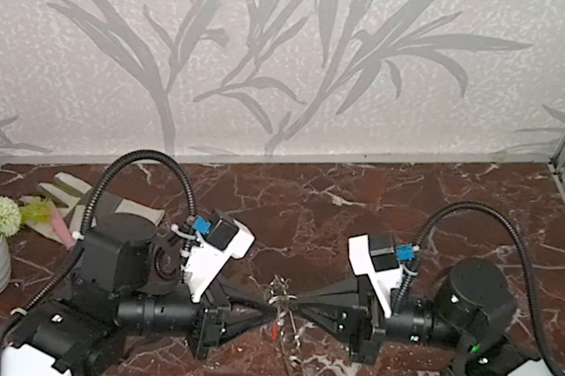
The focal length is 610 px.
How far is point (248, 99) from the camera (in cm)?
117.6
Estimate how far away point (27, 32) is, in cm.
105.9
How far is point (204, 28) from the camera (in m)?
1.060
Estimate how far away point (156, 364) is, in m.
0.958
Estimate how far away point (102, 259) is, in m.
0.570
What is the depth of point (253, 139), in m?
1.245
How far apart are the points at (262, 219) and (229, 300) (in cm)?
52.1
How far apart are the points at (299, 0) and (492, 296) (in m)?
0.629
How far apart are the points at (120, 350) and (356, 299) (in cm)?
25.8
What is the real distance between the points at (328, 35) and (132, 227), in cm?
63.6
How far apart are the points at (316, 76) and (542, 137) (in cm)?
50.1
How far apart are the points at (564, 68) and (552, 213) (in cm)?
27.0
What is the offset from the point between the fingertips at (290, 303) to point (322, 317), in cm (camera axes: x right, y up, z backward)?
3.8, -1.7, -0.4
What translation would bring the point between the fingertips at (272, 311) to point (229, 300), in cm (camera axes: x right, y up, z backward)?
-4.7, 2.0, 4.6
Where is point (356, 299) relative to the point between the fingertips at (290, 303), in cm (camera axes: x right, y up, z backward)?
7.0, 0.9, 3.3
